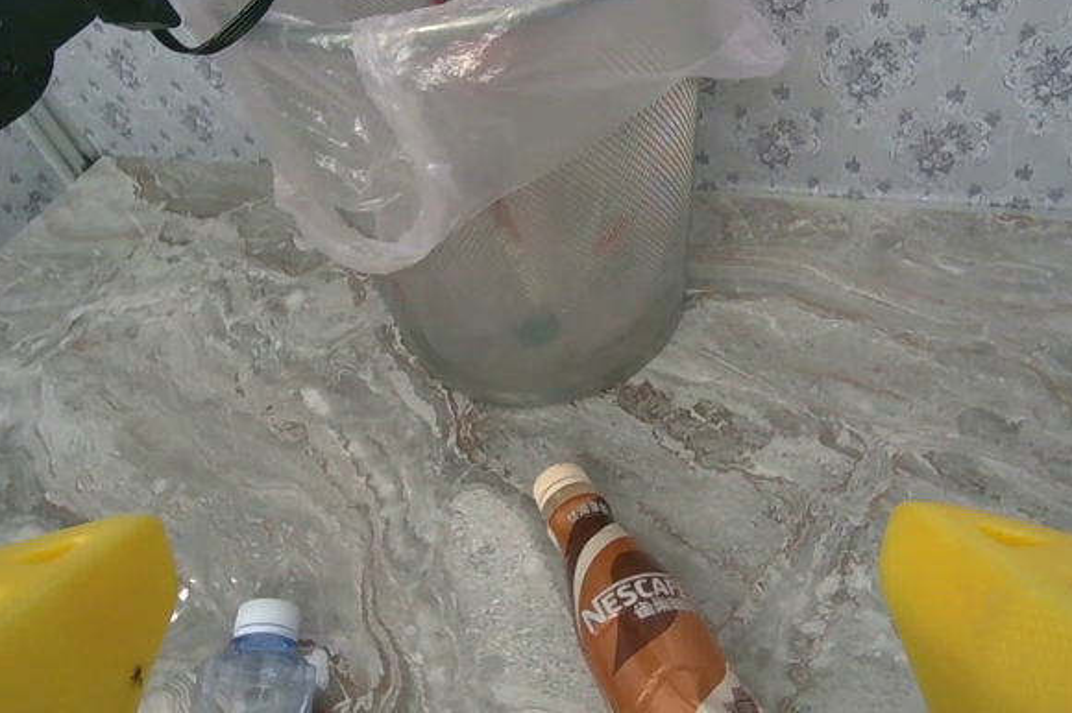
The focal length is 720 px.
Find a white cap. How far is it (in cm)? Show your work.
Position in the image: (261, 616)
Edges: (238, 616), (300, 620)
Apparent size = √((300 - 238)² + (620 - 616)²) = 62 px
Physical size ≈ 3.1 cm
Depth = focal length · physical size / apparent size = 720 · 3.1 / 62 = 36.0 cm
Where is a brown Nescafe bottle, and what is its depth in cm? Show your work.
Position in the image: (651, 649)
Edges: (581, 637), (671, 579)
Apparent size = √((671 - 581)² + (637 - 579)²) = 107 px
Physical size ≈ 4.9 cm
Depth = focal length · physical size / apparent size = 720 · 4.9 / 107 = 33.0 cm
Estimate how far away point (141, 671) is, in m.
0.088
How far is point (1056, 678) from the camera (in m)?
0.065
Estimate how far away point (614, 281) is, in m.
0.433
